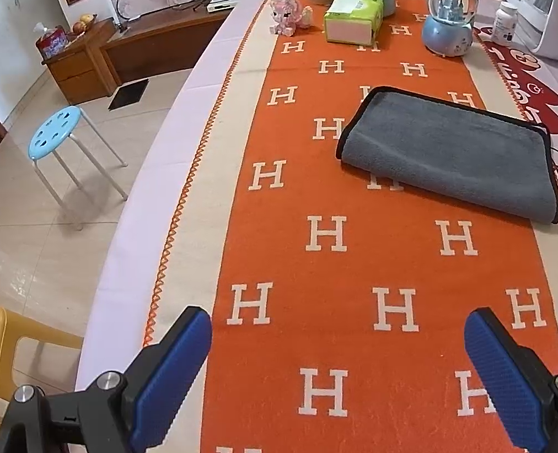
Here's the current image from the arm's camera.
Input: In the actual world, the pink toy near column 286, row 13 is how far from the light blue stool near column 58, row 131? In inches, please. Digits only.
Output: 43.6
Input: Depth of the light blue stool near column 58, row 131 from the viewer? In inches, please. Digits only.
Output: 46.5
Input: Would you say the pink toy near column 286, row 13 or the spot at column 96, row 189 is farther from the camera?
Output: spot at column 96, row 189
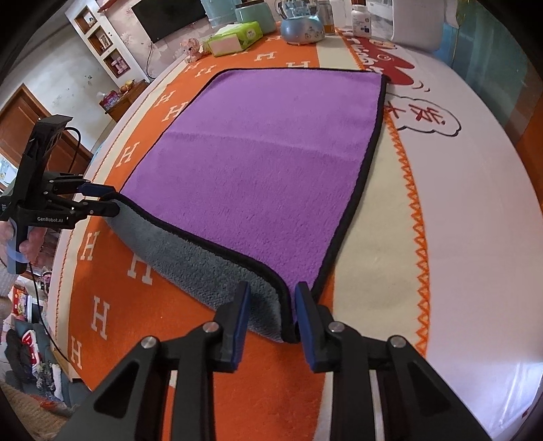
Input: In the actual world, the spot at column 426, row 184 is how far from the spot at column 419, row 128? In inches, please. Digits only.
Output: 3.4
Input: Depth of the spot at column 109, row 127 from the viewer? In inches, please. Digits only.
Output: 90.9
Input: Would you say the spot at column 150, row 125 or the spot at column 426, row 184 is farther from the camera?
Output: spot at column 150, row 125
